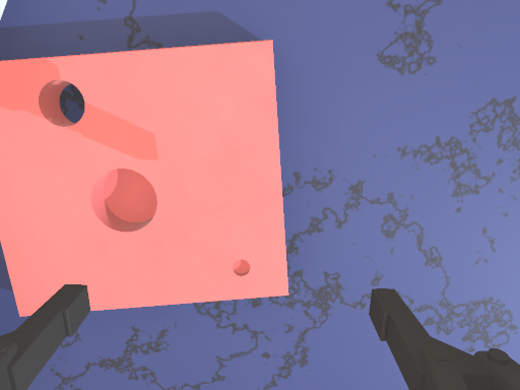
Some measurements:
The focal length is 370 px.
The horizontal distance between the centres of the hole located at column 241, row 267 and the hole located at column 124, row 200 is 0.067 metres.
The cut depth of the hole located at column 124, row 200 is 0.016 metres.
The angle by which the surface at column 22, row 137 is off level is 0 degrees.
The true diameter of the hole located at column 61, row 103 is 0.021 metres.
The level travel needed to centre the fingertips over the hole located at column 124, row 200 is 0.059 metres.
